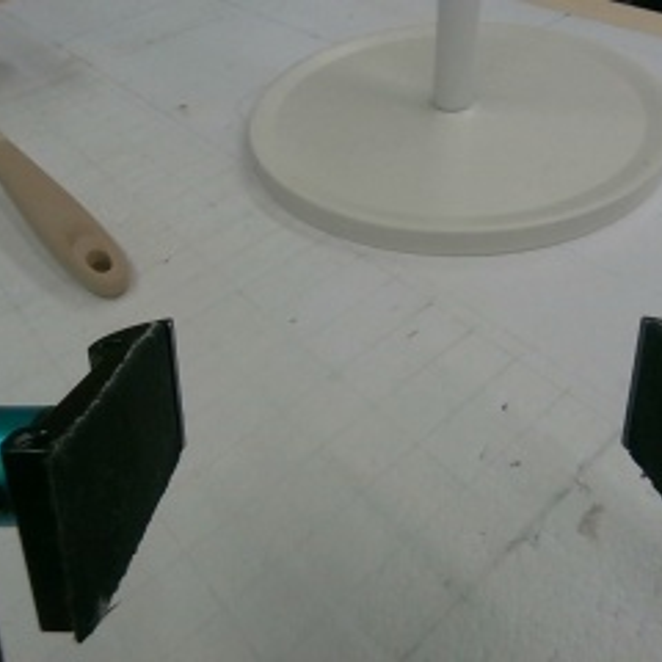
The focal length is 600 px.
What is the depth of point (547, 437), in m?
0.180
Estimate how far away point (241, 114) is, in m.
0.339
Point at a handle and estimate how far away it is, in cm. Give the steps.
Position in the image: (59, 219)
Opposite edges: (40, 234), (75, 198)
Apparent size = √((75 - 40)² + (234 - 198)²) = 50 px
True size ≈ 2.1 cm
Depth = focal length · true size / apparent size = 600 · 2.1 / 50 = 25.2 cm
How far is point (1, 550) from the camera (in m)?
0.171
